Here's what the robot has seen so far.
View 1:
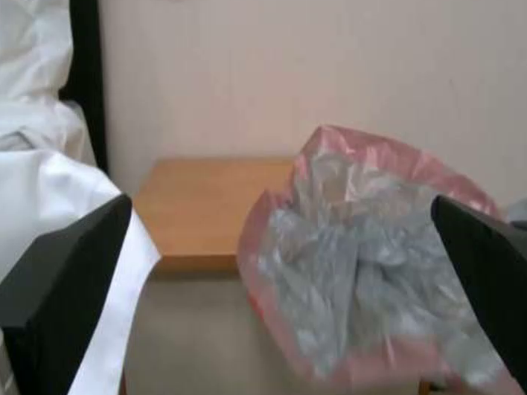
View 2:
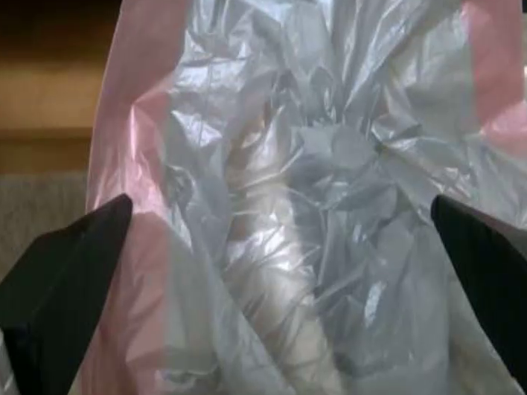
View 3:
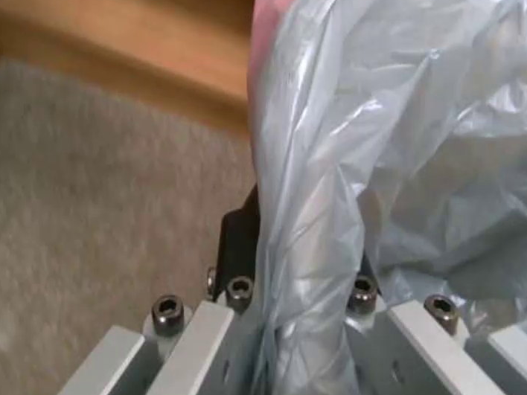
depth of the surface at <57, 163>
38 cm
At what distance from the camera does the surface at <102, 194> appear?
38 cm
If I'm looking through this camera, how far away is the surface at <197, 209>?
42 cm
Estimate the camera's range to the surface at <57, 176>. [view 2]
42 cm
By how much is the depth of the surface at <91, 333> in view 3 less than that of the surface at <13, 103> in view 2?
6 cm
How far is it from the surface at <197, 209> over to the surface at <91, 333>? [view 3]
15 cm
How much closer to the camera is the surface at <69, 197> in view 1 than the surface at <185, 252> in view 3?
24 cm
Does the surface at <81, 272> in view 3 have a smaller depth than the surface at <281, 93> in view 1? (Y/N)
Y
